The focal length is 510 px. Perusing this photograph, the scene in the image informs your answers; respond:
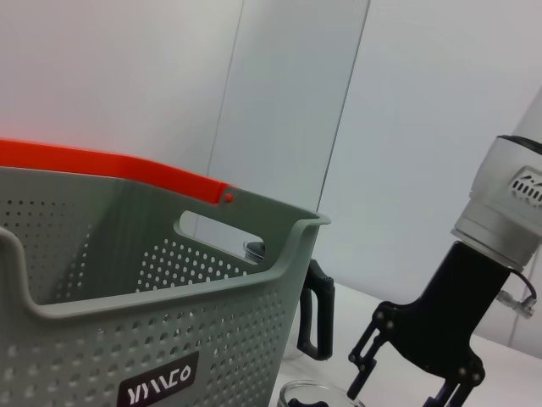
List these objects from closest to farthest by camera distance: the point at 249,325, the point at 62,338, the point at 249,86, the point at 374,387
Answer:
the point at 62,338 < the point at 249,325 < the point at 374,387 < the point at 249,86

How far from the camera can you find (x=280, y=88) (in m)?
0.775

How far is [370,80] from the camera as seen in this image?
96.6 cm

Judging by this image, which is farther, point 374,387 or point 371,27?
point 371,27

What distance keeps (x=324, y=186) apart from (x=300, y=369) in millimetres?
488

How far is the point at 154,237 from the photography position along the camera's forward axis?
52.4cm

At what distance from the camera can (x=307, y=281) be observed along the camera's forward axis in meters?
0.567

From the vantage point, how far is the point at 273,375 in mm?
408

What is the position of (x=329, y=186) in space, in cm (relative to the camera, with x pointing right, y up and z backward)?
(12.4, 3.9, -101.2)

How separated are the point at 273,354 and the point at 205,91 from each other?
357 millimetres

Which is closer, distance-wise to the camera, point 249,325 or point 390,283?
point 249,325

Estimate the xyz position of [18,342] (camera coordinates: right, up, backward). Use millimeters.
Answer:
(-99, -54, -208)

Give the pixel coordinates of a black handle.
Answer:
[313, 313]

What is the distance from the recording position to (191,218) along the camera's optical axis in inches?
27.28

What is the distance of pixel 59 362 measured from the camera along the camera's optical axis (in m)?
0.227

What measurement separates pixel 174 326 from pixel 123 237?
0.271m

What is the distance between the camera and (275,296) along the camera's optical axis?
37.0cm

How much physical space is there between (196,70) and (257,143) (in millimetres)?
184
